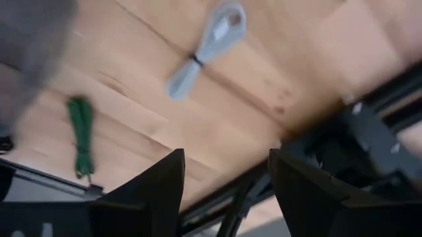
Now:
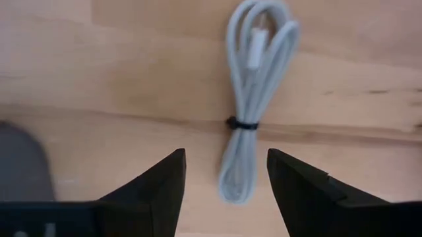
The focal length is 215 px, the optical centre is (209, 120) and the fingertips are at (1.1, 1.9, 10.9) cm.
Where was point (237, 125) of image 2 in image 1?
[193, 57]
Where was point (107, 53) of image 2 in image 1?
out of view
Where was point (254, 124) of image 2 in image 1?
[202, 62]
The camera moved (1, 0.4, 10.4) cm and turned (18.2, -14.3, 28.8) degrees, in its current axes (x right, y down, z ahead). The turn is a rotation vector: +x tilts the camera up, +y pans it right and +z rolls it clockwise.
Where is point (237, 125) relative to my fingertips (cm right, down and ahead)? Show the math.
Match in image 1: (193, 57)
Lens distortion: small
Without the rotation = (193, 57) rotated by (-18.2, 14.3, -28.8) degrees = (234, 126)
Shift in x = 234 − 237 = -3 px, too small to triangulate
Depth by eye ≈ 13.3 cm
Right of the camera = (x − centre x) × depth ÷ focal length = (237 − 209) × 13.3 ÷ 215 = 1.7 cm
Down from the camera = (y − centre y) × depth ÷ focal length = (125 − 120) × 13.3 ÷ 215 = 0.3 cm
From the fingertips = (right, down, depth) − fingertips = (1.7, 0.3, 13.3) − (1.1, 1.9, 10.9) = (0.6, -1.6, 2.4) cm
Is that point where the fingertips would close? no
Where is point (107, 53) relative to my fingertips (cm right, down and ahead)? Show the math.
Match in image 1: out of view, so can't triangulate
Depth by eye ≈ 11.9 cm
Right of the camera = (x − centre x) × depth ÷ focal length = (107 − 209) × 11.9 ÷ 215 = -5.6 cm
Down from the camera = (y − centre y) × depth ÷ focal length = (53 − 120) × 11.9 ÷ 215 = -3.7 cm
From the fingertips = (right, down, depth) − fingertips = (-5.6, -3.7, 11.9) − (1.1, 1.9, 10.9) = (-6.7, -5.6, 1.0) cm
Is that point where the fingertips would close? no
